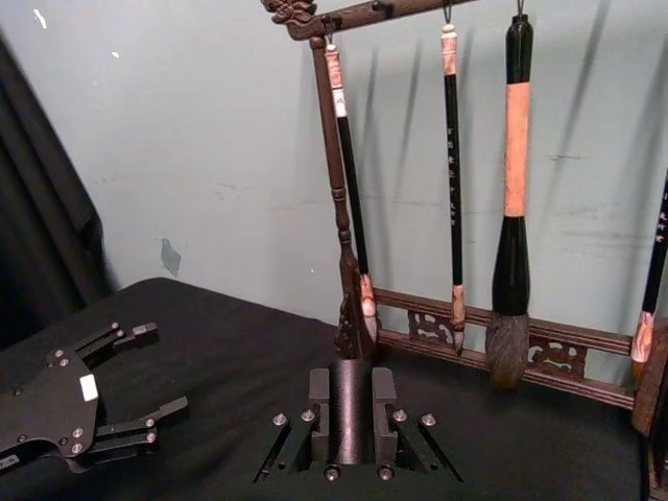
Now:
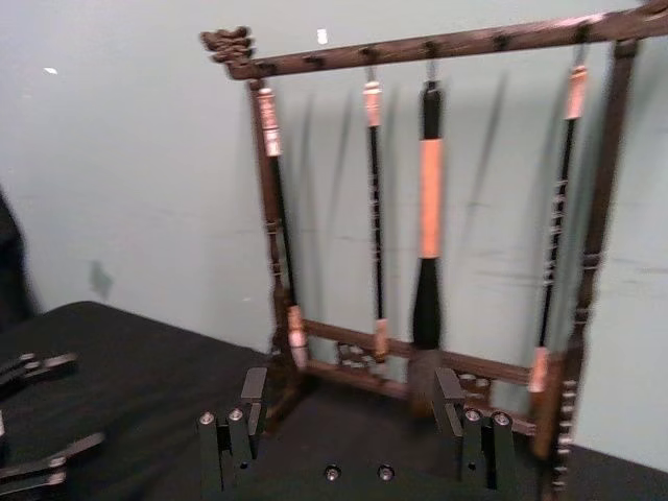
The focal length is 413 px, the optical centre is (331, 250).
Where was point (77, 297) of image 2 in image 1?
[150, 274]
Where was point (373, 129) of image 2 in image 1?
[449, 79]
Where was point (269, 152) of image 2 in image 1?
[337, 113]
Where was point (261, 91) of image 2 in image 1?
[326, 47]
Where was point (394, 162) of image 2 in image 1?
[468, 117]
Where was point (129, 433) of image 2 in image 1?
[208, 400]
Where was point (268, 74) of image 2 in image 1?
[333, 30]
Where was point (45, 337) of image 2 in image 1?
[126, 311]
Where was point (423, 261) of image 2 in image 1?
[506, 221]
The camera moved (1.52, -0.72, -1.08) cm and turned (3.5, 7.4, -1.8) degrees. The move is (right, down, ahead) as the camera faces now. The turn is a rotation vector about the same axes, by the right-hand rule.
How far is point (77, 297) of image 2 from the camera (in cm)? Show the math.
In image 1: (150, 274)
Lens distortion: small
Corrected for the turn = (150, 274) rotated by (-3.5, -7.4, 1.8) degrees = (80, 295)
Disparity in x = 80 - 77 = 3 px, too small to triangulate
Depth ~ 78.0 cm
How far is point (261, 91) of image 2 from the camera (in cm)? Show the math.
In image 1: (326, 47)
Lens distortion: small
Corrected for the turn = (326, 47) rotated by (-3.5, -7.4, 1.8) degrees = (279, 75)
Disparity in x = 279 - 261 = 18 px
Pixels from centre = 279 - 331 = -52 px
Depth = (focal length * move right - pixels from centre * move ahead) / disparity = (413 * 1.52 - (-52) * (-1.08)) / 18 = (627.76 - 56.16) / 18 = 571.6 / 18 = 31.8 cm
